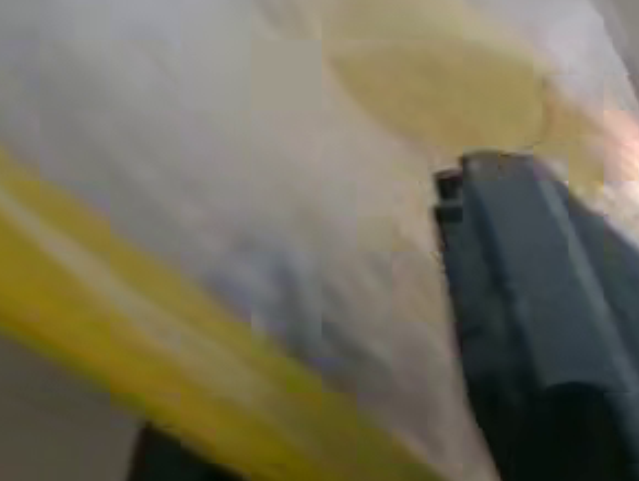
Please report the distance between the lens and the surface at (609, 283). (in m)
0.070 metres
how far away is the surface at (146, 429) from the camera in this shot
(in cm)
7.9 centimetres
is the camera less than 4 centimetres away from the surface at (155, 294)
nope
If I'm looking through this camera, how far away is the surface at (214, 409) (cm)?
7.3 centimetres
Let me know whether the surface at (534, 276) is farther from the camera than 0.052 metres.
yep
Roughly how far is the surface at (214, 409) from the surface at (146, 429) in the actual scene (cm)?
1.0 centimetres
